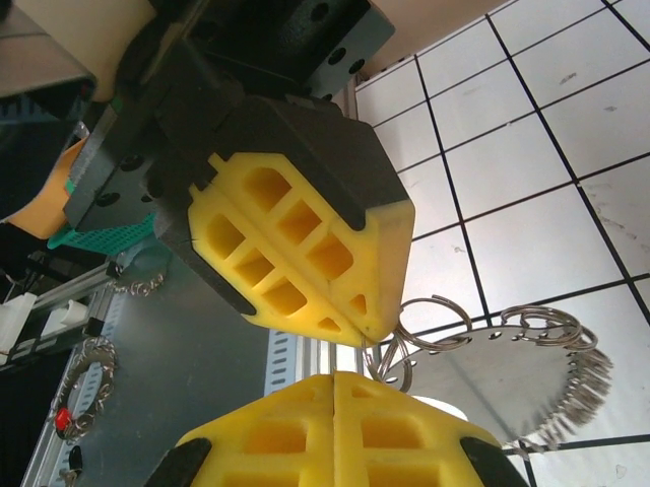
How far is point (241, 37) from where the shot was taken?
101 millimetres

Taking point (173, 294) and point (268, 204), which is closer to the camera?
point (268, 204)

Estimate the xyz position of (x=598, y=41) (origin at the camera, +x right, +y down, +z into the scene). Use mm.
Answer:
(276, -209, 401)

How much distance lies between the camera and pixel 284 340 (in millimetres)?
437

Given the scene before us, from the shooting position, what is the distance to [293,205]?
97 millimetres

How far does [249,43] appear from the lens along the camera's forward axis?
0.339 ft

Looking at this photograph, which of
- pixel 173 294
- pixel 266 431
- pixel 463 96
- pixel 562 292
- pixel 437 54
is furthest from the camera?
pixel 173 294

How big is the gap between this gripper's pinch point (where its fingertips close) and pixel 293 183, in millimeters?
50

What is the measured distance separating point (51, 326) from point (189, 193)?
0.85 metres

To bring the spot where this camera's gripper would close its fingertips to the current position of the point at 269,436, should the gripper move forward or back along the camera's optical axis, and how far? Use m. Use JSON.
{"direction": "back", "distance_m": 0.021}

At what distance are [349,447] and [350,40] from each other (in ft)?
0.36

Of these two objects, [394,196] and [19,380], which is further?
[19,380]

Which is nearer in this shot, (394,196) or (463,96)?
(394,196)

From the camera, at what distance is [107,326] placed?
672 millimetres

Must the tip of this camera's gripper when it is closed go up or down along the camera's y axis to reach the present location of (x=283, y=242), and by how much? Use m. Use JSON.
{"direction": "up", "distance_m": 0.036}

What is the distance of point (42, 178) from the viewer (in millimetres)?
98

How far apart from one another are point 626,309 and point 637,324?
0.45 inches

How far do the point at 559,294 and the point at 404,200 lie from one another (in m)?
0.25

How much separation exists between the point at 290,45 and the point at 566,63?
417mm

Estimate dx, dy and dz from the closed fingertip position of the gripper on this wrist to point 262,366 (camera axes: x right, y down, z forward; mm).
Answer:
(-70, 96, 345)

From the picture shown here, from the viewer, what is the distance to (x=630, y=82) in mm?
359

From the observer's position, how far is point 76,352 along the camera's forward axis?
0.68m

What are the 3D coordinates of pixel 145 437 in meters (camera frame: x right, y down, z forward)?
(-0.218, 0.232, 0.485)

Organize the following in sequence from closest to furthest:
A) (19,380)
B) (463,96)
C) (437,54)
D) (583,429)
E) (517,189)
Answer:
(583,429) → (517,189) → (463,96) → (437,54) → (19,380)

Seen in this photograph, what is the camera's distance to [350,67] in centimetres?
13.4

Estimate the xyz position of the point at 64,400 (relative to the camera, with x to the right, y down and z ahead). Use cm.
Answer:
(-41.1, 24.1, 62.7)

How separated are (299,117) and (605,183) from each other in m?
0.33
